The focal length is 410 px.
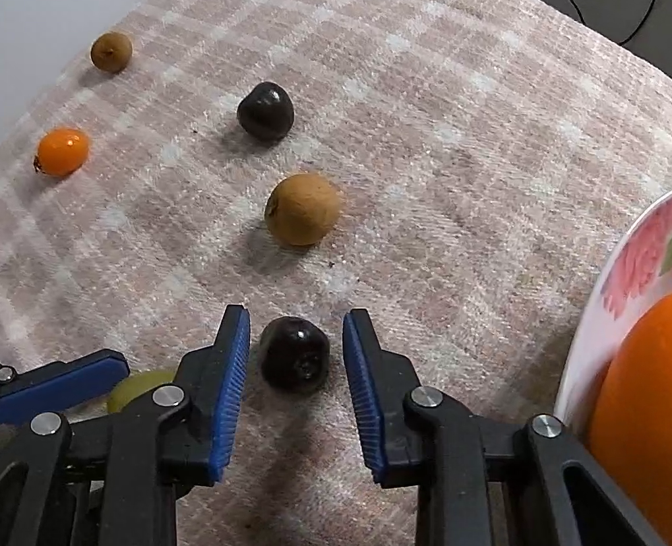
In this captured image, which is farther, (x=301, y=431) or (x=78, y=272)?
(x=78, y=272)

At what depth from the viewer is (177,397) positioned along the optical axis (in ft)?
0.258

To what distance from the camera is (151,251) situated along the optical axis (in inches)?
6.22

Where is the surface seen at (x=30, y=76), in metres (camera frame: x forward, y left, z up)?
(0.213, 0.228, 0.141)

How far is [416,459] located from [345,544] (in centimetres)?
6.9

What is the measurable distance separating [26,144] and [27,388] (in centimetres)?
17.0

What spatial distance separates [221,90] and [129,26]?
0.120 meters

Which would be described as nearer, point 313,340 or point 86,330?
point 313,340

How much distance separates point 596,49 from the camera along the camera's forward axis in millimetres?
169

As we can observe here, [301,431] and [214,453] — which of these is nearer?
[214,453]

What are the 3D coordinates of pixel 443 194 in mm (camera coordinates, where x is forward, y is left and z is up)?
(153, -42, 30)

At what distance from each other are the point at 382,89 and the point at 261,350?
0.126 metres

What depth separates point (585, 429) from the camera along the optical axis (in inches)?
3.70

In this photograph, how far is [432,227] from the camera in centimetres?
15.0

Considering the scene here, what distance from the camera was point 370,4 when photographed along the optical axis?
19.2 centimetres

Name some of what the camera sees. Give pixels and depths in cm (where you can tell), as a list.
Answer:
- brown longan [304, 210]: 13.7 cm
- grape [138, 389]
- orange cherry tomato [63, 151]: 16.5 cm
- cloth [454, 78]: 16.9 cm
- dark cherry [296, 353]: 12.5 cm

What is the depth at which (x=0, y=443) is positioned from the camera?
13.1 cm

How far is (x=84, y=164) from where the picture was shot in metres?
0.179
